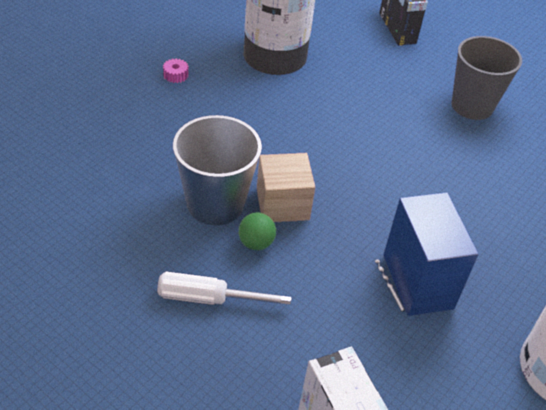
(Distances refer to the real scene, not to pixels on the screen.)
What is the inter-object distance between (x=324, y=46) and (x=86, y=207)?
427 mm

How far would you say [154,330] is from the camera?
74.4 cm

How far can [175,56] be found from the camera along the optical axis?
1.039 m

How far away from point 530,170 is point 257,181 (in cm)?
33.6

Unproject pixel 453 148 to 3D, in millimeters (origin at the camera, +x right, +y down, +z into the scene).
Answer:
(223, -70, 955)

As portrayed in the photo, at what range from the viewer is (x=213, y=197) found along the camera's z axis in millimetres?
796

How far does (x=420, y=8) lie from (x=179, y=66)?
0.338 meters

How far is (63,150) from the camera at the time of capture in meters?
0.902

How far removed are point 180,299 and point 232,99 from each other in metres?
0.322

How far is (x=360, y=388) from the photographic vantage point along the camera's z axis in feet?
2.021

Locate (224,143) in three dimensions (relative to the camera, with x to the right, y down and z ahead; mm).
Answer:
(-53, -68, 845)

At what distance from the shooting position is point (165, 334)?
0.742m

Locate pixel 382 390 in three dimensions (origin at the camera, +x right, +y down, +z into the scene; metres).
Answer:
(0.102, 0.173, 0.720)

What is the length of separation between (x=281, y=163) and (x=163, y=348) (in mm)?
241

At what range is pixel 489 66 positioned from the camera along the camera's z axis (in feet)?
3.277

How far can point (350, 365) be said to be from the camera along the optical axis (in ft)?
2.065

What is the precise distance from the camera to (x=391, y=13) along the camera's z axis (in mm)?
1099

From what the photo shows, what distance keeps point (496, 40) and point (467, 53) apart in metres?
0.037
